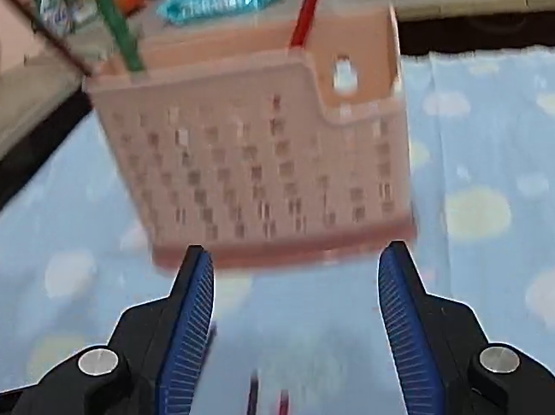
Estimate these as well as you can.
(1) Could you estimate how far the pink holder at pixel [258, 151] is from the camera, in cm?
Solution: 30.2cm
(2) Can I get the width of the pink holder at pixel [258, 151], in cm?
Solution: 17.7cm
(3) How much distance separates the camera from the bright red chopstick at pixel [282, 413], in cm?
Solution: 24.7cm
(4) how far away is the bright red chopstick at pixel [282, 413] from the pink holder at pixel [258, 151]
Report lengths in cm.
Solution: 14.6cm
